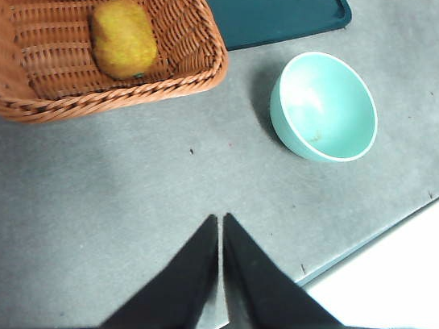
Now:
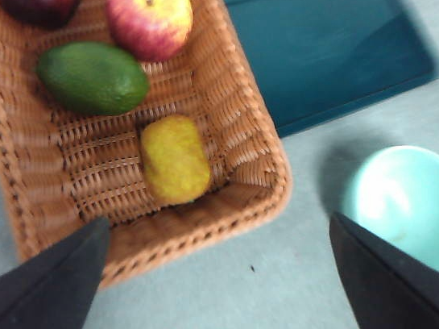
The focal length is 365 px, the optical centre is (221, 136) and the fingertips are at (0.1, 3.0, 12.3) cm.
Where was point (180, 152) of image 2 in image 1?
[130, 24]
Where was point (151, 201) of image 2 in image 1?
[100, 80]
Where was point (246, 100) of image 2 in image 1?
out of view
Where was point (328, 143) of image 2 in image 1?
[258, 62]
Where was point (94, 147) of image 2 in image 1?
[46, 28]
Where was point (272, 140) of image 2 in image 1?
[212, 27]
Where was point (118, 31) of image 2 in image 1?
out of view
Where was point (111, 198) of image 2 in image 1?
[61, 74]
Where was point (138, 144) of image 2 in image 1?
[88, 32]
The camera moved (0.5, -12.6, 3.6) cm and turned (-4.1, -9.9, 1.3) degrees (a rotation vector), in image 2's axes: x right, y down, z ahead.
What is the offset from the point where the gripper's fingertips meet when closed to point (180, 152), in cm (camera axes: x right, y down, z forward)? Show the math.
Same point in image 1: (130, 24)
Lens distortion: small
Corrected for the turn = (130, 24) rotated by (4.1, 9.9, -1.3) degrees = (191, 0)
Shift in y = 0 - 152 = -152 px
Pixels from centre = 0 - 136 = -136 px
Depth = (focal length * move down - pixels from centre * move ahead) / shift = (365 * (-12.6) - (-136) * 3.6) / (-152) = (-4599 - (-489.6)) / (-152) = -4109.4 / (-152) = 27.0 cm
Right of the camera = (x - centre x) * depth / focal length = (180 - 221) * 27.0 / 365 = -3.0 cm
Down from the camera = (y - centre y) * depth / focal length = (152 - 136) * 27.0 / 365 = 1.2 cm
From the fingertips = (right, down, depth) - fingertips = (-3.0, 1.2, 27.0) - (0.1, 3.0, 12.3) = (-3.1, -1.8, 14.7) cm
If I closed now, would that point be between the fingertips? no
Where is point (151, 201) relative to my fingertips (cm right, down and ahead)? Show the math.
Same point in image 1: (100, 80)
Lens distortion: small
Corrected for the turn = (100, 80) rotated by (4.1, 9.9, -1.3) degrees = (164, 58)
Shift in y = 58 - 201 = -143 px
Pixels from centre = 58 - 136 = -78 px
Depth = (focal length * move down - pixels from centre * move ahead) / shift = (365 * (-12.6) - (-78) * 3.6) / (-143) = (-4599 - (-280.8)) / (-143) = -4318.2 / (-143) = 30.2 cm
Right of the camera = (x - centre x) * depth / focal length = (151 - 221) * 30.2 / 365 = -5.8 cm
Down from the camera = (y - centre y) * depth / focal length = (201 - 136) * 30.2 / 365 = 5.4 cm
From the fingertips = (right, down, depth) - fingertips = (-5.8, 5.4, 30.2) - (0.1, 3.0, 12.3) = (-5.9, 2.4, 17.9) cm
If I closed now, would that point be between the fingertips? no
